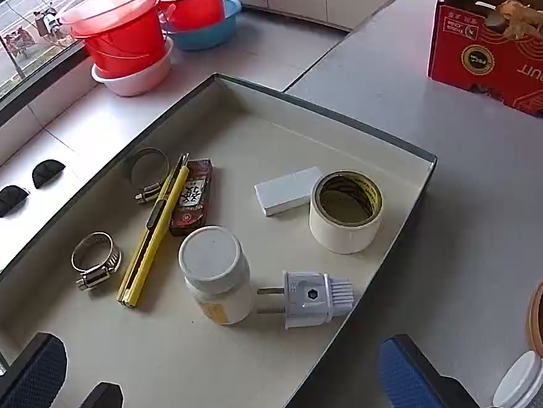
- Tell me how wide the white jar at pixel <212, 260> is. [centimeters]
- around 3.1 centimeters
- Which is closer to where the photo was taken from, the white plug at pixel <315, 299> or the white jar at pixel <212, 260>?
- the white jar
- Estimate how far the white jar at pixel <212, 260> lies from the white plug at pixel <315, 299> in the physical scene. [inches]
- around 2.7 inches
